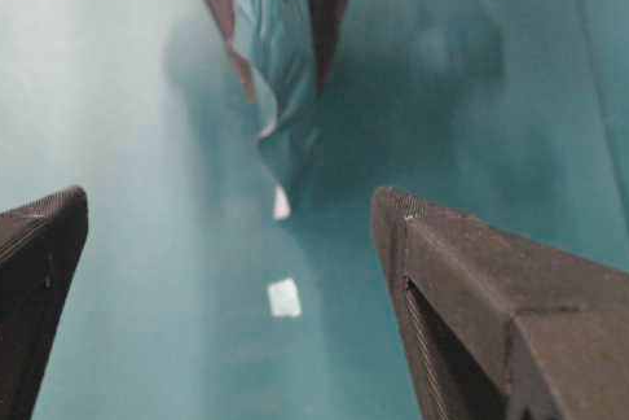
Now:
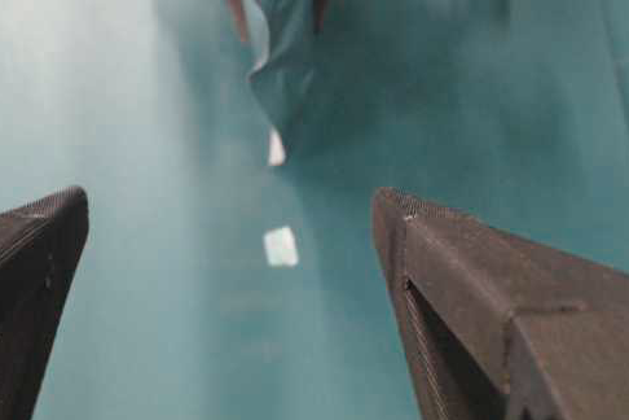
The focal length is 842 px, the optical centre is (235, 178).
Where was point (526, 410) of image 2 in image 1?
on the gripper
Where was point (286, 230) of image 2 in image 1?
[289, 281]
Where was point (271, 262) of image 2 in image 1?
[274, 313]
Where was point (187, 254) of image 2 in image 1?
[194, 306]
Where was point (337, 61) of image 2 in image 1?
[338, 120]
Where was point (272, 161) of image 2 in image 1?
[276, 216]
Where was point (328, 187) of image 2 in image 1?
[330, 241]
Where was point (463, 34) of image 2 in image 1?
[460, 94]
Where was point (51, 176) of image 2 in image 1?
hidden
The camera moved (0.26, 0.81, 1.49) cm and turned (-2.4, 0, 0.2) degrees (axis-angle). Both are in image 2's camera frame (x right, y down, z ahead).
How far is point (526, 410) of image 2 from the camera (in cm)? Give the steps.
Same point in image 1: it moves with the camera, so can't triangulate
Depth ≈ 8.7 cm
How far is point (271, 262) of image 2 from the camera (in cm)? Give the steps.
Same point in image 1: (274, 313)
Lens distortion: small
With the camera's turn undone = (274, 313) rotated by (2.4, 0, -0.2) degrees = (274, 277)
Disparity in y = 277 - 262 = 15 px
Pixels from centre = 277 - 178 = 99 px
Depth = (focal length × move down - pixels from centre × move ahead) / disparity = (842 × 0.81 - 99 × 1.49) / 15 = (682.02 - 147.51) / 15 = 534.51 / 15 = 35.6 cm
